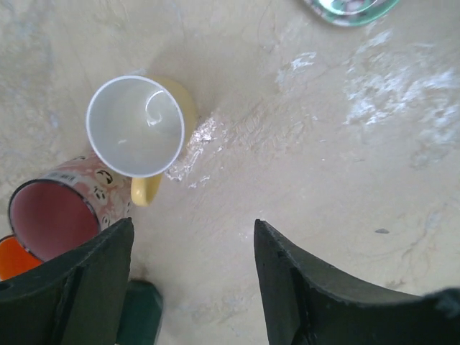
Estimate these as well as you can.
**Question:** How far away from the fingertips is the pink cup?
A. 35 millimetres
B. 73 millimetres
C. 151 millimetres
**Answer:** C

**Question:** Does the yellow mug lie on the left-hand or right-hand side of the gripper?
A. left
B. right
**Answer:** A

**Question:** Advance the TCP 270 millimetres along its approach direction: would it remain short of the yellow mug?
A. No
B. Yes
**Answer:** A

